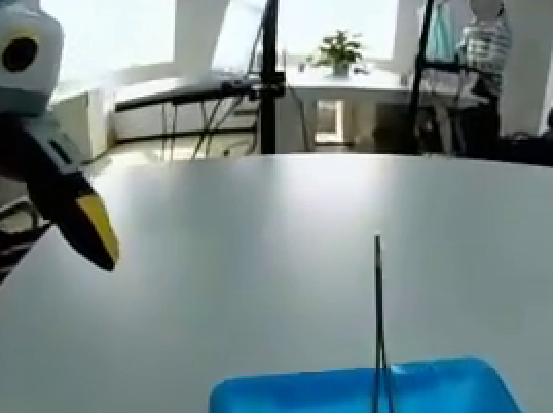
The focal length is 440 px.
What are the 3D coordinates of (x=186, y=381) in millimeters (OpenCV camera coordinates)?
(-57, 98, 238)

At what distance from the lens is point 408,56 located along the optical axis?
3.808 m

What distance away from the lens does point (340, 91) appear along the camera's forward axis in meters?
2.183

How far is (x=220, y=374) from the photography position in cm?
24.2

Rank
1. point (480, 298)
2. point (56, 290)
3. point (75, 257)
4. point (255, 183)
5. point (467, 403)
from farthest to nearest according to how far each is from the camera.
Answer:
point (255, 183)
point (75, 257)
point (56, 290)
point (480, 298)
point (467, 403)

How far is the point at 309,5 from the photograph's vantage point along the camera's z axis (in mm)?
3711

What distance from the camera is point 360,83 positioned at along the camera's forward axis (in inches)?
93.13

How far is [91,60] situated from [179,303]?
4.534 m

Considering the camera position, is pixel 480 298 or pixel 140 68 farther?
pixel 140 68

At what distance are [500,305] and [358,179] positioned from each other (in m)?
0.321

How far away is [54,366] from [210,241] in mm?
198

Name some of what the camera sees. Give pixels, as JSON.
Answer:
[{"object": "tweezers", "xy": [383, 362]}]

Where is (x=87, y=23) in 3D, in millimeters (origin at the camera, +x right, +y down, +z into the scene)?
(-2042, -1968, 3952)

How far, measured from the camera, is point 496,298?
30.2 cm

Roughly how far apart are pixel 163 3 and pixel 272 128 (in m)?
3.723

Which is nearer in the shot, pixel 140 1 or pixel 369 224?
pixel 369 224

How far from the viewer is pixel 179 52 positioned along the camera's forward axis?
162.77 inches

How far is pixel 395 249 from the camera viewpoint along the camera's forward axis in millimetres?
385
